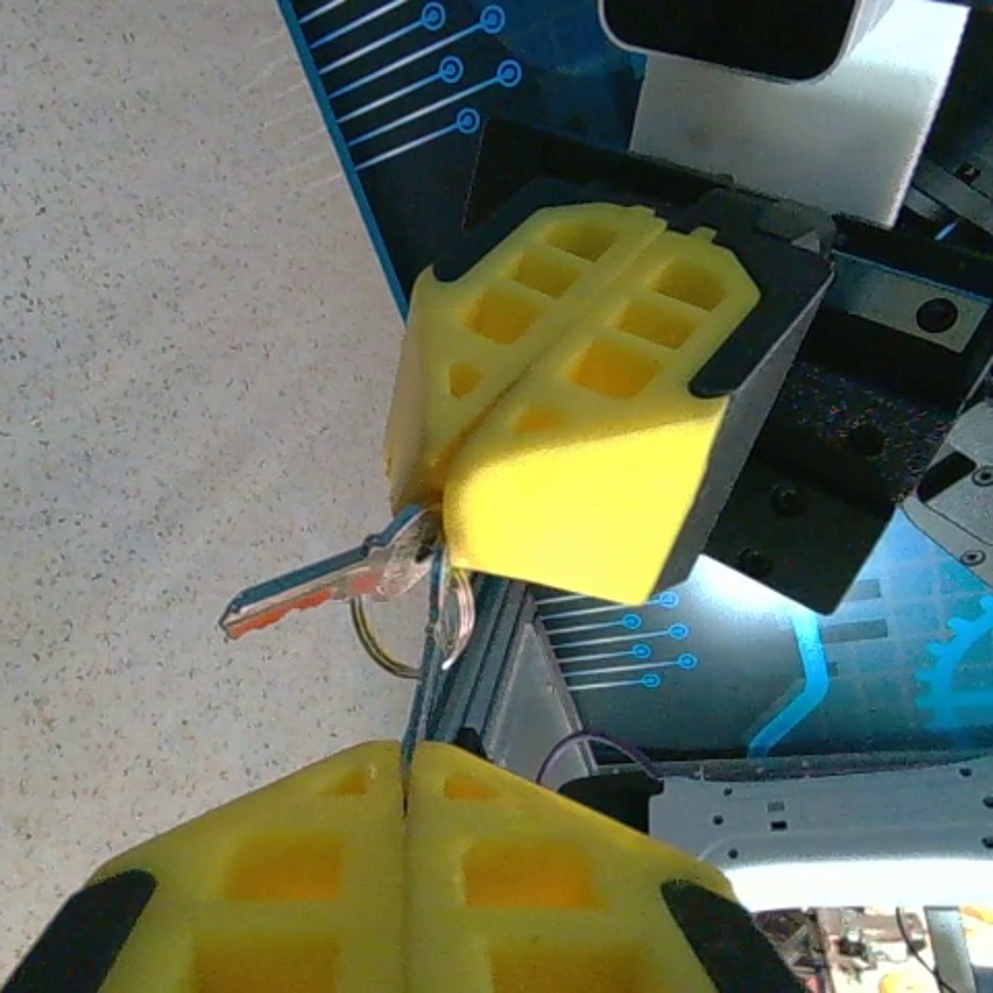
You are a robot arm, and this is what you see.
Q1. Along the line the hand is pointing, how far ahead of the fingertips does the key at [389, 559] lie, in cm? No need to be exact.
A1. 2 centimetres

